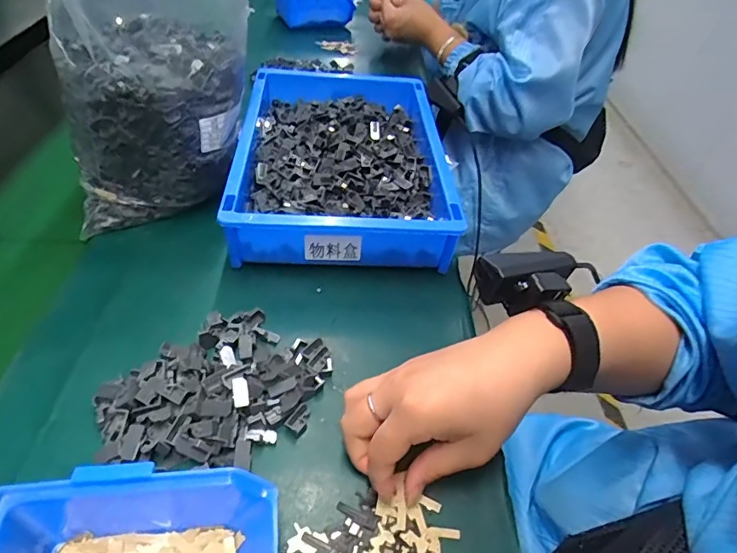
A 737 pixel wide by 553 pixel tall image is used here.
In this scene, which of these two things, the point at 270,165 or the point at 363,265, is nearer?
the point at 363,265

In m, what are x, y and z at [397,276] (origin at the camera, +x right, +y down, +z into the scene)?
(0.027, 0.000, 0.449)

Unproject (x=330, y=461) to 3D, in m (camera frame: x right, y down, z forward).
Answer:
(-0.026, 0.126, 0.324)

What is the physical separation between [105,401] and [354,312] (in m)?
0.20

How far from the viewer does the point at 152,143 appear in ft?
1.35

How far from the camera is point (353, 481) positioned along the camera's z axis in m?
0.31

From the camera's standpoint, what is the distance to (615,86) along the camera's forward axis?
3.650 feet

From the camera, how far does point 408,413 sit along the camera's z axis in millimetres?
278

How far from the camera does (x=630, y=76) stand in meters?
1.04

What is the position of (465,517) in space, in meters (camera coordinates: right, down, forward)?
(0.061, 0.153, 0.303)

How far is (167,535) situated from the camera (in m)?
0.28

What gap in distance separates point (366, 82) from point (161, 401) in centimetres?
45.6

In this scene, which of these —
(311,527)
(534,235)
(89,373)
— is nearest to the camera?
(311,527)

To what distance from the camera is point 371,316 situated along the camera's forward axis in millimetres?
432

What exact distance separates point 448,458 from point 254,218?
0.23 metres

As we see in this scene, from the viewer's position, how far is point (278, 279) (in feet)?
1.44

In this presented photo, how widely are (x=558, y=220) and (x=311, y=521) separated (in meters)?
1.75

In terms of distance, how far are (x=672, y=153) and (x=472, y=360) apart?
1510 millimetres

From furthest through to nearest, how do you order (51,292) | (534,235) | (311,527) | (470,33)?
(534,235)
(470,33)
(51,292)
(311,527)

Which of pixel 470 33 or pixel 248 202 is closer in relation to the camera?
pixel 248 202

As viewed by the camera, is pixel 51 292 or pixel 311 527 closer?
pixel 311 527

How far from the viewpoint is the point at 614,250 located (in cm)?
189.6

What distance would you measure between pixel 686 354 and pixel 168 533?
340 mm
